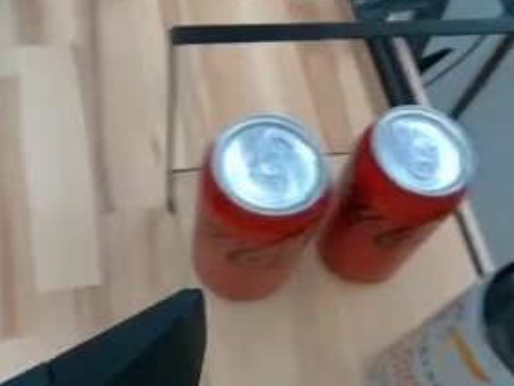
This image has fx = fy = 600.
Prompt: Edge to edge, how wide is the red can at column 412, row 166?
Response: 5.7 cm

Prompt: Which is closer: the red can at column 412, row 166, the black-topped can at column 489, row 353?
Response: The black-topped can

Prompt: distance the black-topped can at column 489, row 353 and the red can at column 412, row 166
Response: 10.5 cm

